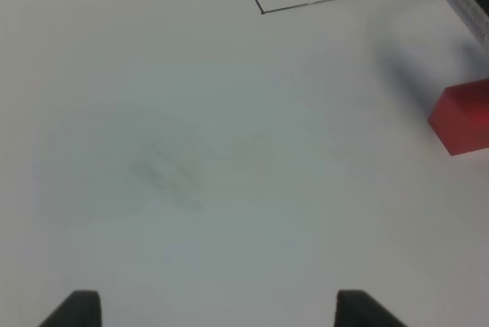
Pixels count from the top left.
axial distance tip to the red cube at (459,116) - 29.8 centimeters.
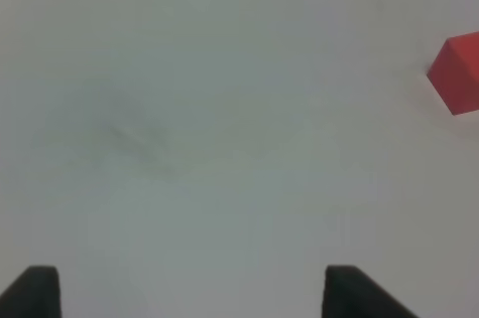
axial distance tip to the red template cube at (462,73) - 29.9 centimeters.
